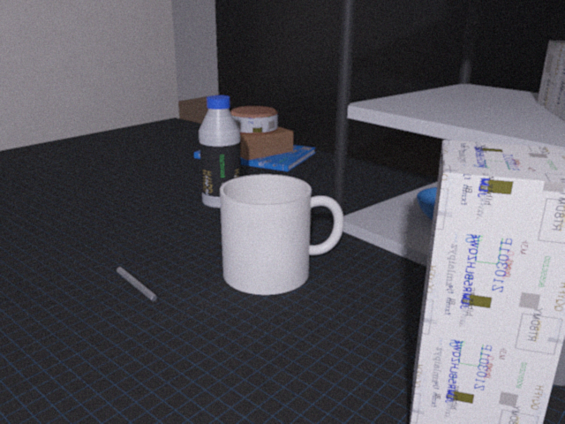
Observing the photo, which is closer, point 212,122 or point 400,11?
point 212,122

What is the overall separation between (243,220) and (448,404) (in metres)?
0.241

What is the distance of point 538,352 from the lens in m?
0.286

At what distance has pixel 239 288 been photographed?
0.513 metres

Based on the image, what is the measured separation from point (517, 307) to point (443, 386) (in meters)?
0.068

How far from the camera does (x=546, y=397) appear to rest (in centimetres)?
29.4

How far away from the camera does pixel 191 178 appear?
2.725ft

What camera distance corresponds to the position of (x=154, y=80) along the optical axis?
1.189m

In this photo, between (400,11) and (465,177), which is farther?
(400,11)

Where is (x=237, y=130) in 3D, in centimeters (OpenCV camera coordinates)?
(-6.1, -10.9, 69.5)

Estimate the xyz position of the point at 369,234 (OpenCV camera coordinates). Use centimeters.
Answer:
(10.2, 2.6, 61.4)

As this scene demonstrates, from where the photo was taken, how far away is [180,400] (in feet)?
1.220

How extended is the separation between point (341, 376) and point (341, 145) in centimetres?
29.2

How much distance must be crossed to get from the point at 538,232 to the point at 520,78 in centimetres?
70.5

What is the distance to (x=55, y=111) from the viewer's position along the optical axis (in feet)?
3.396

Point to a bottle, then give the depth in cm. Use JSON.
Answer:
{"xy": [218, 149], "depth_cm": 68.7}

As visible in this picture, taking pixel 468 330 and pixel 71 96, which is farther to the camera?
pixel 71 96

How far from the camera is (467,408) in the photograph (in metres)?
0.311
